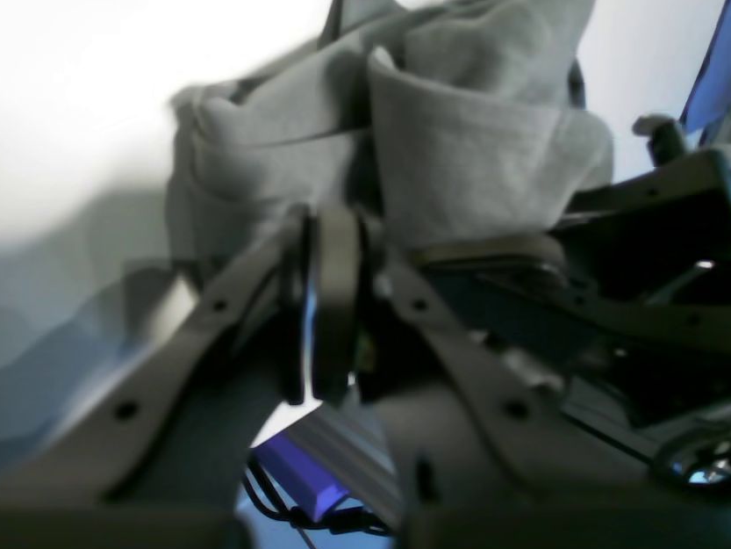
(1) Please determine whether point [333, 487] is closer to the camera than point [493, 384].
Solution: no
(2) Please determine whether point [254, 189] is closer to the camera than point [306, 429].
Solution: yes
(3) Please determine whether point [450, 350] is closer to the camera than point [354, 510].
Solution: yes
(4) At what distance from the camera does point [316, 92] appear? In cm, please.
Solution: ~17.4 cm
